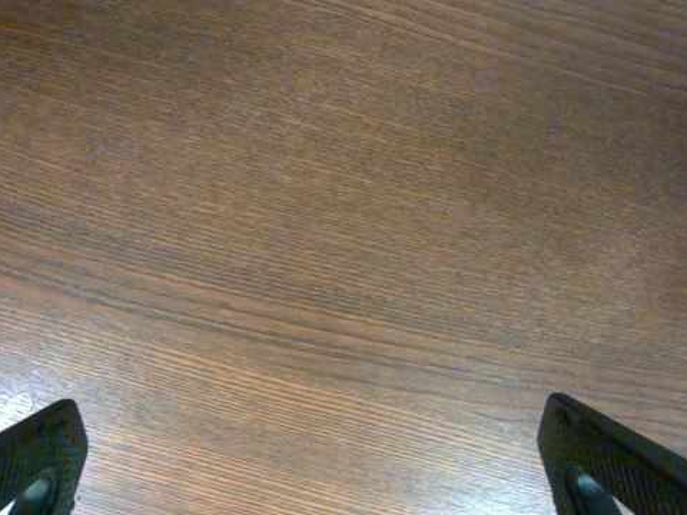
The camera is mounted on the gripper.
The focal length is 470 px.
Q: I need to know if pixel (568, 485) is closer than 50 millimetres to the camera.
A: no
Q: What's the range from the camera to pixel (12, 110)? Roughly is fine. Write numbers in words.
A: two hundred sixteen millimetres
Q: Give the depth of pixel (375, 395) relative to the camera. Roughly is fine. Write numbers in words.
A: two hundred twenty-six millimetres
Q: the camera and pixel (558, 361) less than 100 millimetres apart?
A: no
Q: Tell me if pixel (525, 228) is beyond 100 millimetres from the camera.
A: yes
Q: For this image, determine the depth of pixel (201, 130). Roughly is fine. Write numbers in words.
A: two hundred twenty-one millimetres
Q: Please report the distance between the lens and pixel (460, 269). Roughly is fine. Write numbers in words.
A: two hundred twenty-eight millimetres
